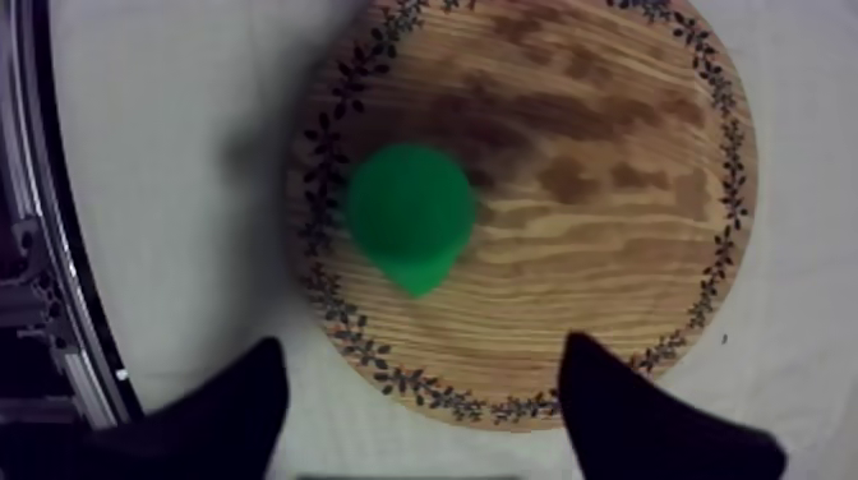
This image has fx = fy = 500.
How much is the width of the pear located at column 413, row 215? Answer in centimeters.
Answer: 6.0cm.
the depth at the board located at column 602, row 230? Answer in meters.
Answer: 0.292m.
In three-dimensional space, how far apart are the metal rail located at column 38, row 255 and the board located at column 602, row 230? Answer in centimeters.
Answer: 35.2cm.
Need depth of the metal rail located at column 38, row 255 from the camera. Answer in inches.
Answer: 9.1in.
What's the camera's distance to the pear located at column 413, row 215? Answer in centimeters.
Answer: 21.4cm.
